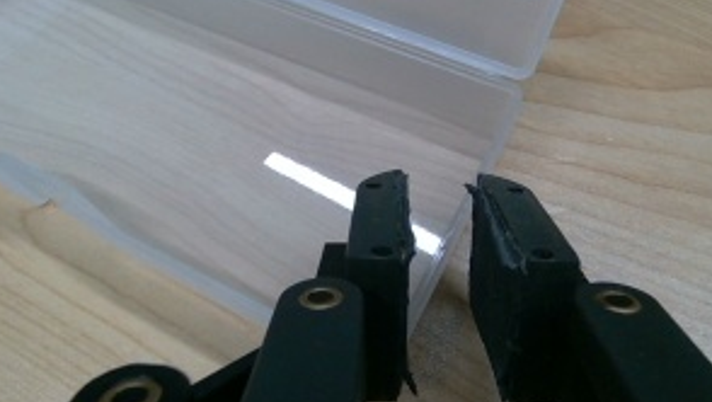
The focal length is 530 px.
The box at (187,117) is at a depth of 145 millimetres.
The straight-line distance between the point at (115,192) and the box at (187,117) is 27 millimetres.
The distance of the point at (347,141) from the point at (190,306) is about 54 millimetres.
The distance between the lens and the point at (115,192) is 135 millimetres.
Measured in 3D, the distance from the point at (151,78) to the point at (236,44) is 26 millimetres.
The point at (190,306) lies at roughly 118 millimetres from the camera.
In camera coordinates, the point at (347,141) has a depth of 136 millimetres.
